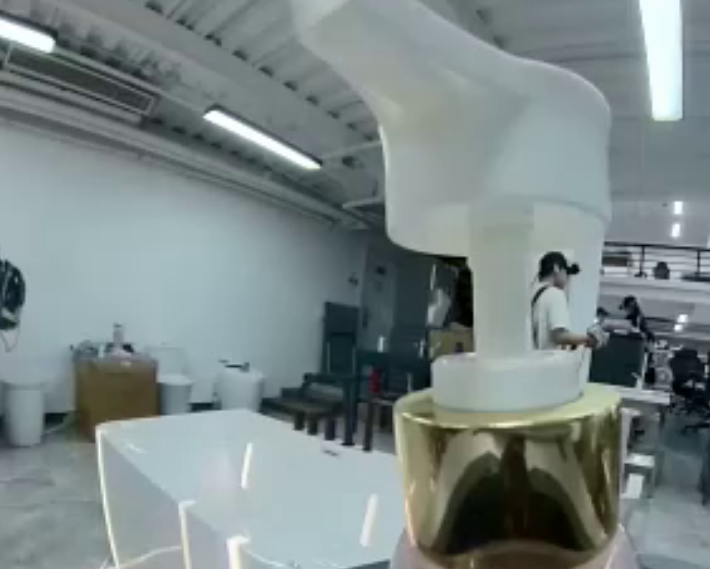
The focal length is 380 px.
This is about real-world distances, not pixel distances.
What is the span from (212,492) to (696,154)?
382.0 centimetres

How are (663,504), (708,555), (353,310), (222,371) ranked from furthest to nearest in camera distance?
(353,310) > (222,371) > (663,504) > (708,555)

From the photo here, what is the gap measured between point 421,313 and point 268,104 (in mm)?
2537

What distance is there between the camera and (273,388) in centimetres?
499.0

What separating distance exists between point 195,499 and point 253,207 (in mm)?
4291

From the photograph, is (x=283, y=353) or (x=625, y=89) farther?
(x=283, y=353)

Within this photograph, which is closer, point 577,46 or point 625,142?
point 577,46

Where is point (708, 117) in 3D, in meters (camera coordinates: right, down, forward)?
(2.314, -1.403, 1.906)

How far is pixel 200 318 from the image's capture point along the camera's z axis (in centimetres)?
439.4

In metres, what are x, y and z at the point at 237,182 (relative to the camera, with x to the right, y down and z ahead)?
(-1.341, -1.149, 4.635)

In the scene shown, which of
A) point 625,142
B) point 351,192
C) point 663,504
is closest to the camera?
point 663,504

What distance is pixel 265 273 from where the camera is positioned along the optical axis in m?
5.025

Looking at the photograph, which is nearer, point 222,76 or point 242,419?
point 242,419

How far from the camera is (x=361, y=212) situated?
17.636ft

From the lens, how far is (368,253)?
243.88 inches

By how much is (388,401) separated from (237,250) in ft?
8.171

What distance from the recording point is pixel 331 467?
1.300 m

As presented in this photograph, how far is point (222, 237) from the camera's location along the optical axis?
4.621 meters

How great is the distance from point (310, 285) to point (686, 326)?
7502 millimetres

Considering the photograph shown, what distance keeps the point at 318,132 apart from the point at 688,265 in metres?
7.583

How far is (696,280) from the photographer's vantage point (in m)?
5.770

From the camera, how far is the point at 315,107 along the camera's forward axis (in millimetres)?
3474

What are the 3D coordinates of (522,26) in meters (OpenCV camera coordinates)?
(0.840, -1.608, 2.019)
